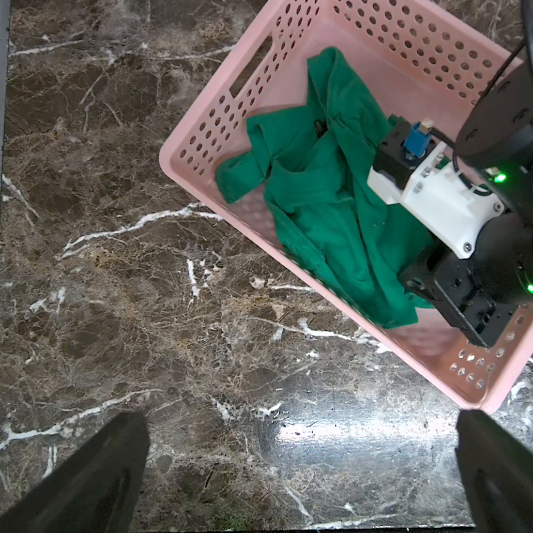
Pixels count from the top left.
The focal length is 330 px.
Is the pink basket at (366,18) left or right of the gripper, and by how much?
7.1 centimetres right
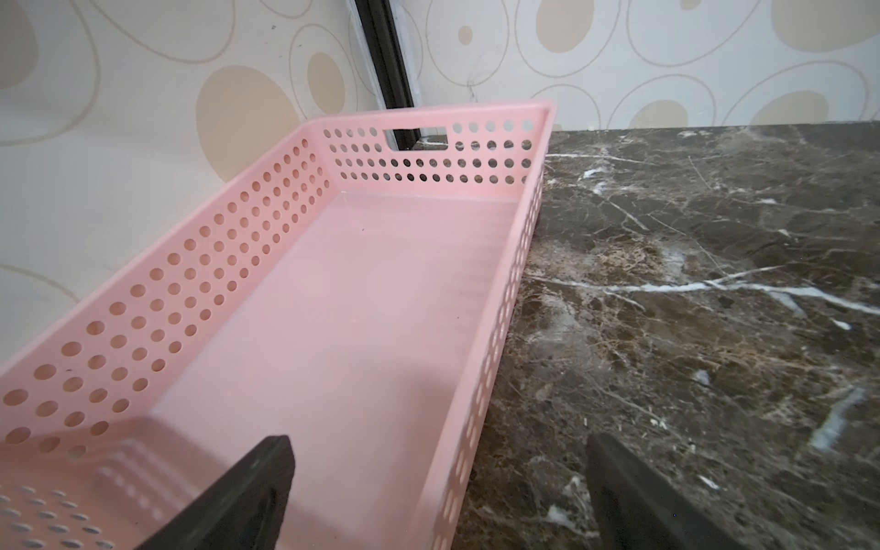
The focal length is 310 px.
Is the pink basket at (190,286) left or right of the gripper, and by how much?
18.3 centimetres left
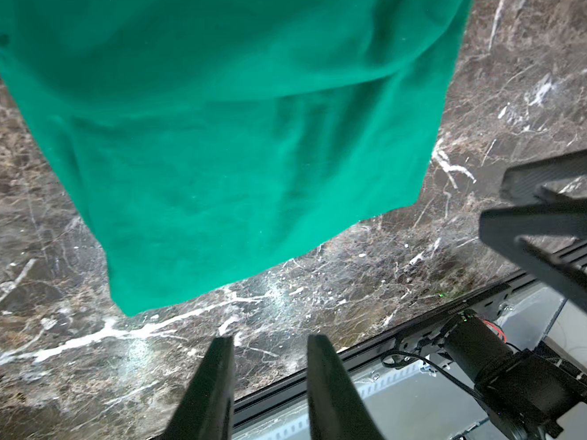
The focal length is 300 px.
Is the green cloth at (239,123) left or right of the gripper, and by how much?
1.7 centimetres left
